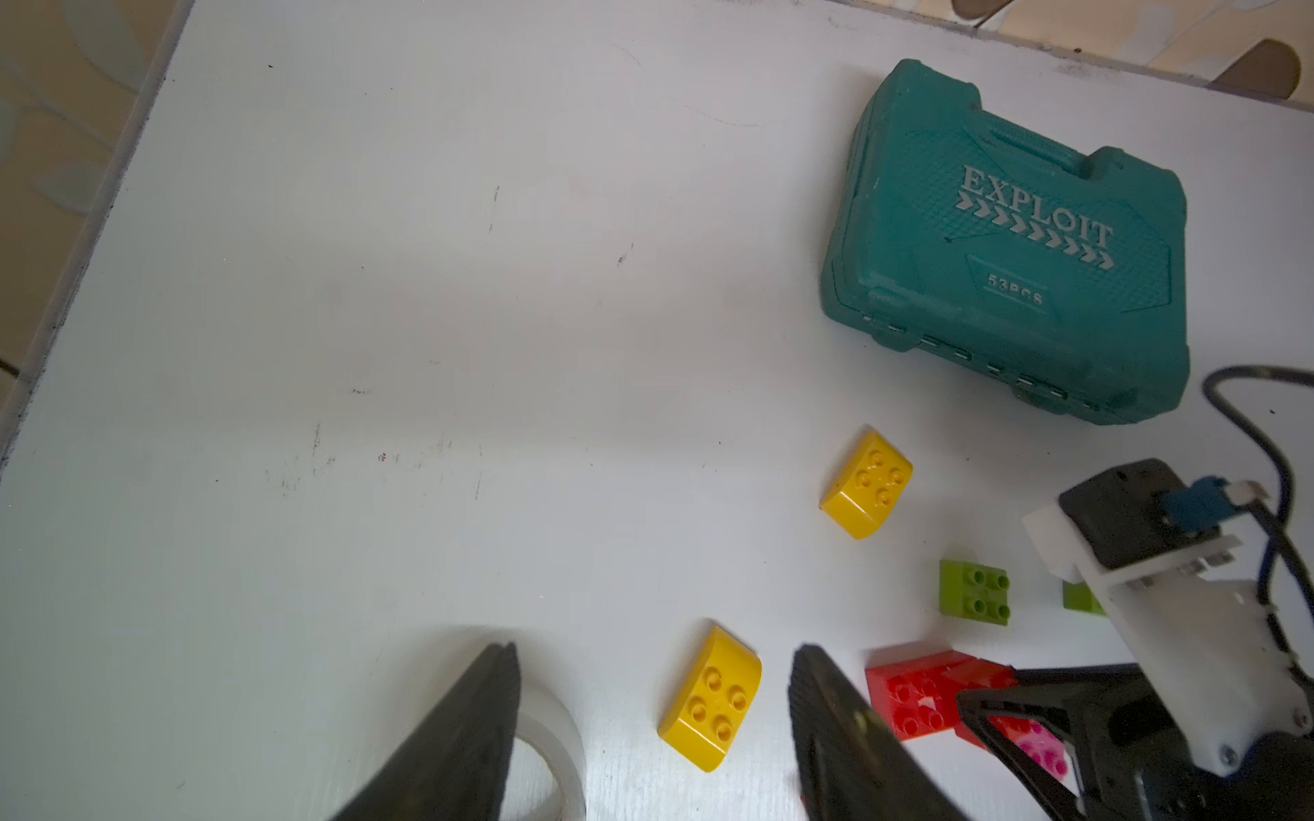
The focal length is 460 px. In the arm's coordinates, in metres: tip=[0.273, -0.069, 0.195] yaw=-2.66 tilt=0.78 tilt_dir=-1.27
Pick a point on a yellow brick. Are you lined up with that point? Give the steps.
Yellow brick: pixel (700, 728)
Where the gripper would land, going straight down: (599, 598)
Gap right in the picture: about 0.054 m
Gap up in the picture: about -0.060 m
Picture right, in the arm's axes = (cos(yaw), sin(yaw)) = (cos(-2.66), sin(-2.66)) = (-0.886, -0.463)
Picture up, in the arm's axes = (-sin(yaw), cos(yaw)) = (0.463, -0.886)
Move = gap right * picture right + gap up * picture up = 0.054 * (-0.886, -0.463) + (-0.060) * (0.463, -0.886) = (-0.076, 0.028) m
Target = tip + move = (0.273, -0.069) + (-0.076, 0.028) = (0.197, -0.041) m
Distance to move = sqrt((-0.076)^2 + 0.028^2) = 0.081 m
Lined up (within 0.02 m)? 0.081 >= 0.02, so no
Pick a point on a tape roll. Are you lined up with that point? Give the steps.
Tape roll: pixel (545, 725)
Where the gripper would land, going straight down: (599, 598)
Gap right in the picture: about -0.025 m
Gap up in the picture: about -0.049 m
Picture right, in the arm's axes = (cos(yaw), sin(yaw)) = (cos(-2.66), sin(-2.66)) = (-0.886, -0.463)
Picture up, in the arm's axes = (-sin(yaw), cos(yaw)) = (0.463, -0.886)
Move = gap right * picture right + gap up * picture up = -0.025 * (-0.886, -0.463) + (-0.049) * (0.463, -0.886) = (-0.001, 0.055) m
Target = tip + move = (0.273, -0.069) + (-0.001, 0.055) = (0.272, -0.014) m
Distance to move = sqrt((-0.001)^2 + 0.055^2) = 0.055 m
Lined up (within 0.02 m)? 0.055 >= 0.02, so no
